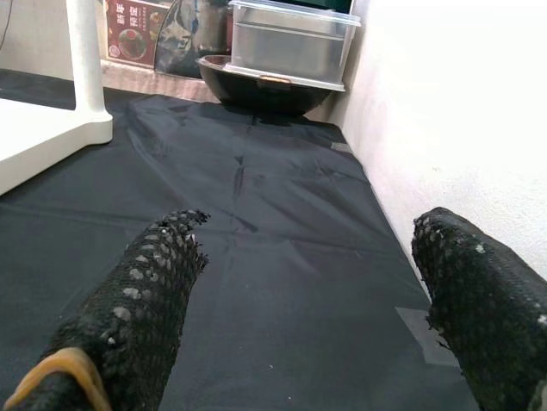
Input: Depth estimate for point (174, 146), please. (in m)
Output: 0.547
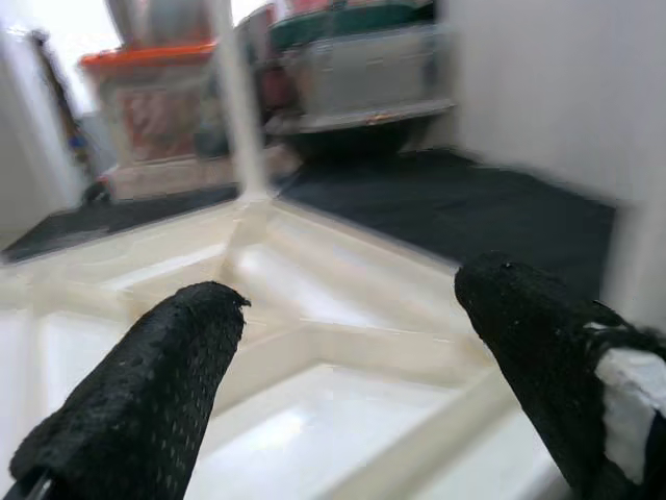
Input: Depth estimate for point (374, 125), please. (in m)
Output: 0.839
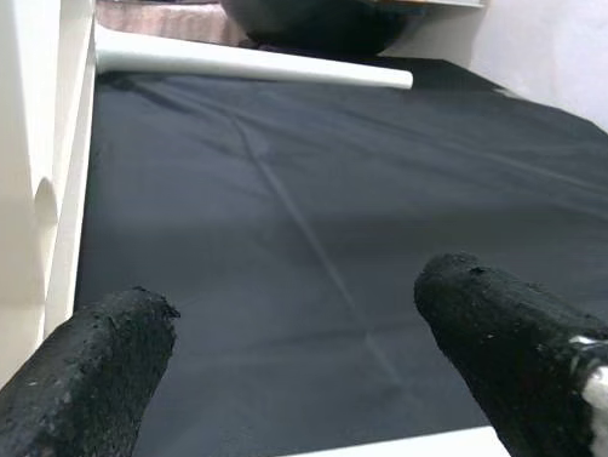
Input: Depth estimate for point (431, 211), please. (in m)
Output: 0.350
